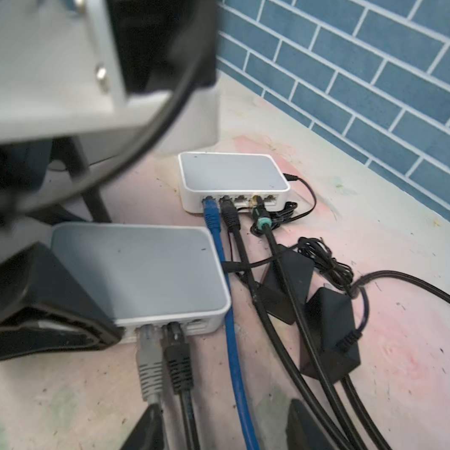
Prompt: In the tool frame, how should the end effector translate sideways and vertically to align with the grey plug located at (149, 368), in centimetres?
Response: To center the grey plug located at (149, 368) on the tool axis, the gripper moves 3.6 centimetres to the left and 3.1 centimetres down.

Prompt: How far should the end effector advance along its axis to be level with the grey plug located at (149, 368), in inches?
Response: Looks like 1.8 inches.

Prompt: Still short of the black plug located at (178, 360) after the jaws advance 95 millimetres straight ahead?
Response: No.

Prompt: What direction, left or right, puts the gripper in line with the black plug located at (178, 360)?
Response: The answer is left.

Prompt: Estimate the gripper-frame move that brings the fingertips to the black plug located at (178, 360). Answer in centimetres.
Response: Move the gripper 2.2 centimetres to the left, 3.0 centimetres down and 5.2 centimetres forward.

